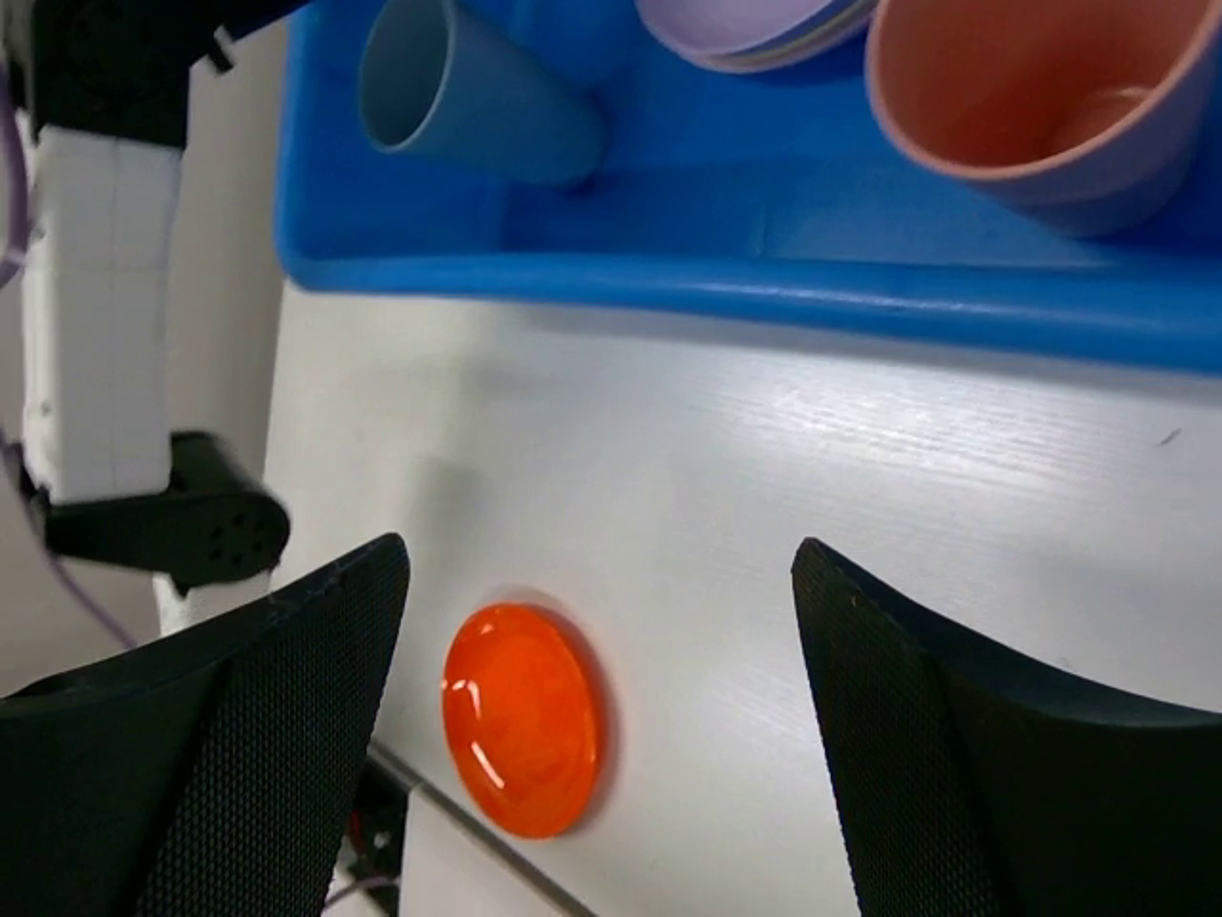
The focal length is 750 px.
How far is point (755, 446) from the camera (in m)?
0.398
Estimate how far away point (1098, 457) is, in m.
0.296
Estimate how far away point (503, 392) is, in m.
0.531
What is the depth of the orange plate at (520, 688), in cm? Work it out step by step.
Actual span ~ 15.1 cm
Edges: (521, 604), (521, 835)
Span in the image = 835 - 604 = 231 px
Depth = focal length * actual span / span in the image = 750 * 15.1 / 231 = 49.0 cm
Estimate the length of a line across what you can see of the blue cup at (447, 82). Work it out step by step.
Actual span ~ 13.8 cm
Edges: (361, 63), (600, 116)
Span in the image = sqrt((600 - 361)**2 + (116 - 63)**2) = 245 px
